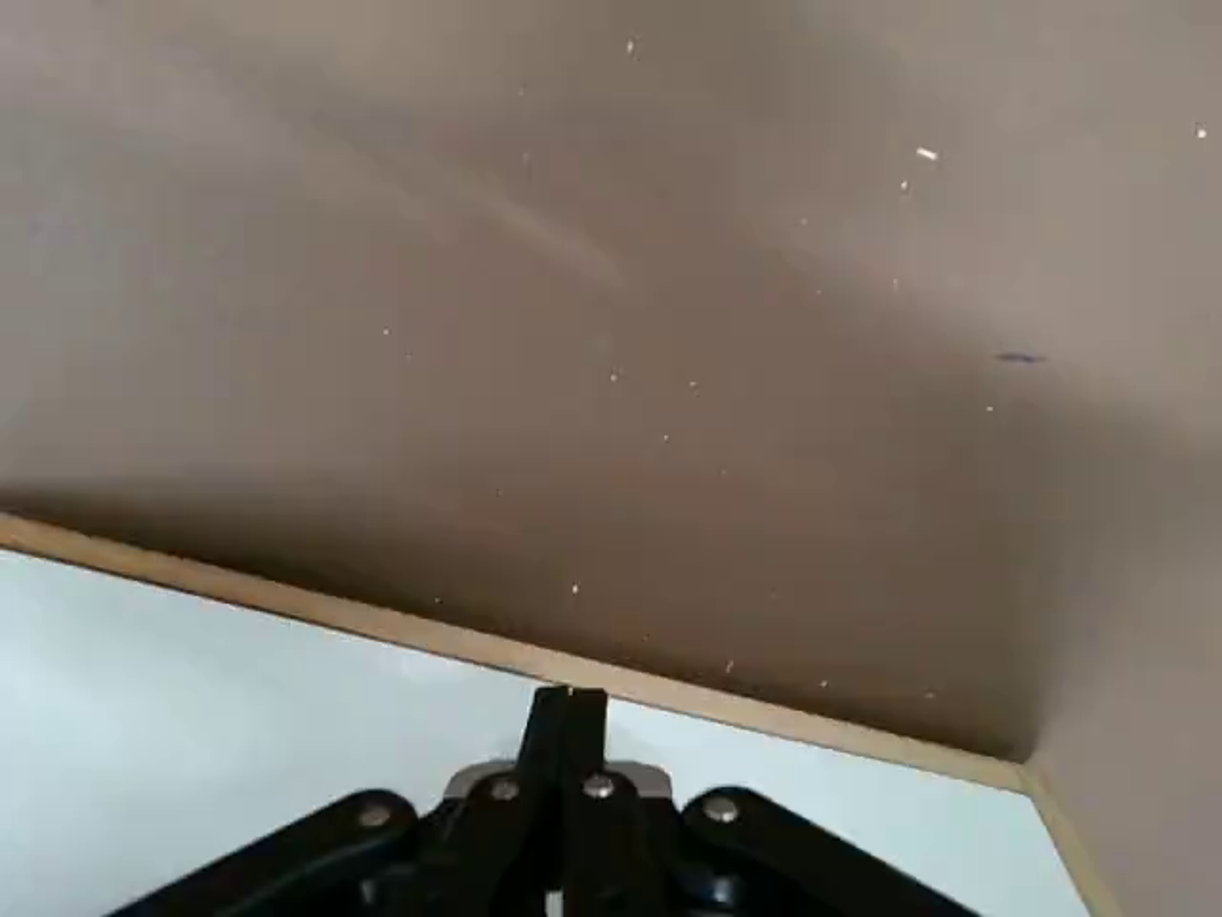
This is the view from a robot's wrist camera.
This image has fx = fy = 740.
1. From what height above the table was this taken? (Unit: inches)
7.1 inches
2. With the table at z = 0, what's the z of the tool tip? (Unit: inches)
2.6 inches
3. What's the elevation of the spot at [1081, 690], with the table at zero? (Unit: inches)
0.0 inches
